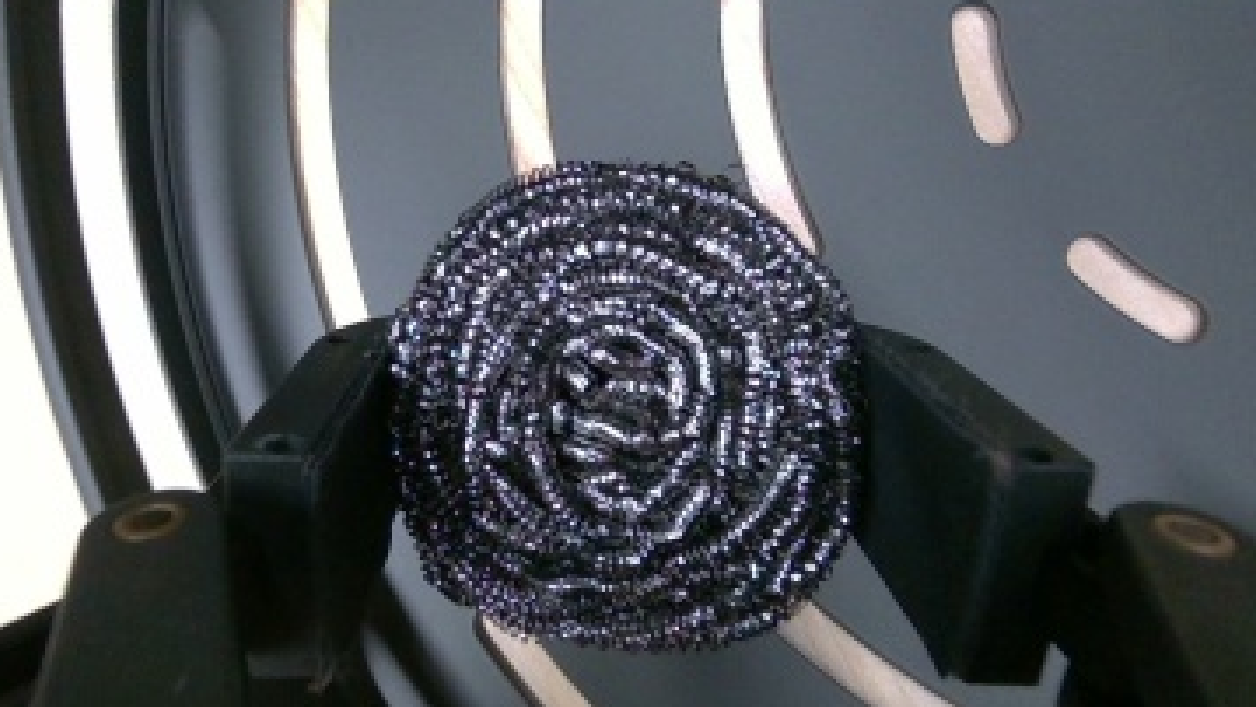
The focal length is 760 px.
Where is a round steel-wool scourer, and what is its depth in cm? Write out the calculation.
Position in the image: (628, 428)
Opposite edges: (626, 166), (626, 645)
Size in pixels = 645 − 166 = 479 px
Physical size ≈ 4.8 cm
Distance from the camera = focal length × physical size / size in pixels = 760 × 4.8 / 479 = 7.6 cm
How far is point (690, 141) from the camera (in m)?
0.139
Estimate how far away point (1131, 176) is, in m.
0.133
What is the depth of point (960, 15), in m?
0.136
